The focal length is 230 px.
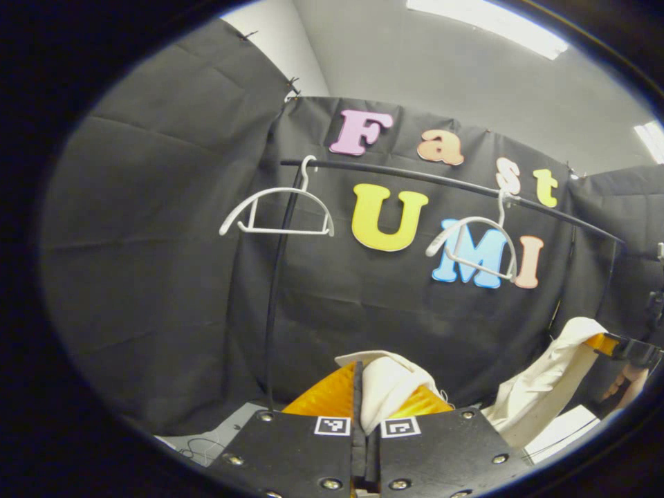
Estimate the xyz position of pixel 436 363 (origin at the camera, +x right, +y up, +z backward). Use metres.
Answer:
(0.494, -0.652, -0.871)

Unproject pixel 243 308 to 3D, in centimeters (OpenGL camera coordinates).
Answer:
(-45.6, -33.2, -102.7)

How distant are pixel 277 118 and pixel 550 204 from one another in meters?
1.786

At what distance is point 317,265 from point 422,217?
543mm

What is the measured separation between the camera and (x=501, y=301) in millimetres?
839

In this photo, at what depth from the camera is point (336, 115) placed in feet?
3.566

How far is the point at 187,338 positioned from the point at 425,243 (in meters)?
1.160

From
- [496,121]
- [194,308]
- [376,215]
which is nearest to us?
[194,308]

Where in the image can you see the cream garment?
[387, 391]

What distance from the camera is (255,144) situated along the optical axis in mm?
1003

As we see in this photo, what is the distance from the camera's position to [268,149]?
106.8 cm

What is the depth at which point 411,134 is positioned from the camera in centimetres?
102.5

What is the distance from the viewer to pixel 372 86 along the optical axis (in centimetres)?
209.5

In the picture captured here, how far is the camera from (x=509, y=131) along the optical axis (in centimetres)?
179.0

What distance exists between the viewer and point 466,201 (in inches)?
36.86

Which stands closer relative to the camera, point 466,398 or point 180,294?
point 180,294

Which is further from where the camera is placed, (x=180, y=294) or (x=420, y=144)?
(x=420, y=144)

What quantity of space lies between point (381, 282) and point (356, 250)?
0.191 meters
